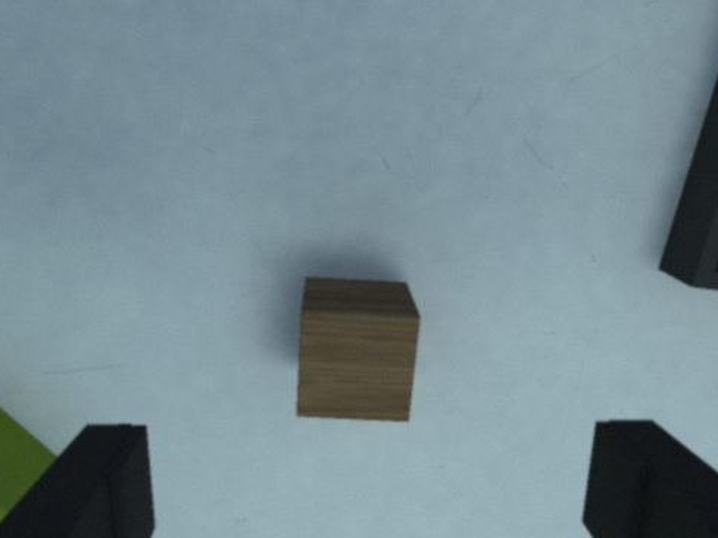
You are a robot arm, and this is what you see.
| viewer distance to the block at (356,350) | 162 mm |
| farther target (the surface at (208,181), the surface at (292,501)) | the surface at (292,501) |
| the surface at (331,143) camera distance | 177 mm |
